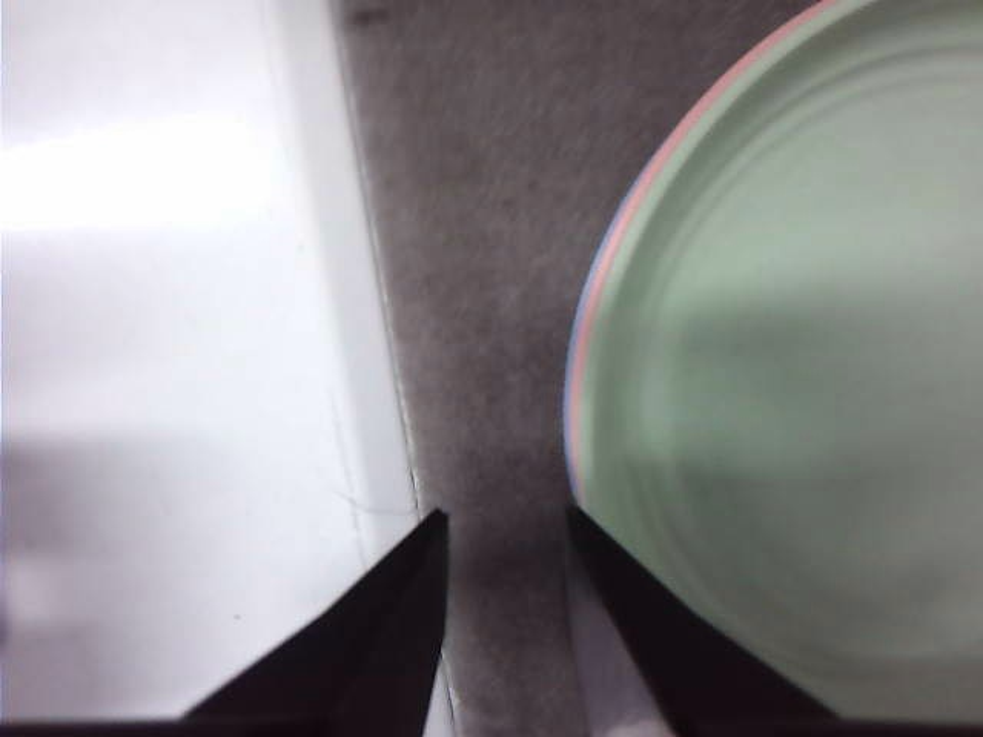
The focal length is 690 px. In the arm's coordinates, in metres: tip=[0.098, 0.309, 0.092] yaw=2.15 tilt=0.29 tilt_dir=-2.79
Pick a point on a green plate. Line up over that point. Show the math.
Green plate: pixel (776, 375)
Where the gripper would land: (488, 447)
Error right in the picture ~ 0.078 m
Error up in the picture ~ 0.022 m
Picture right, in the arm's axes = (cos(yaw), sin(yaw)) = (cos(2.15), sin(2.15)) = (-0.547, 0.837)
Picture up, in the arm's axes = (-sin(yaw), cos(yaw)) = (-0.837, -0.547)
Move = error right * picture right + error up * picture up = 0.078 * (-0.547, 0.837) + 0.022 * (-0.837, -0.547) = (-0.061, 0.053) m
Goal = tip + move = (0.098, 0.309) + (-0.061, 0.053) = (0.037, 0.362) m
Length of the move = sqrt((-0.061)**2 + 0.053**2) = 0.081 m
Lined up to begin with (within 0.02 m)? 0.081 >= 0.02, so no
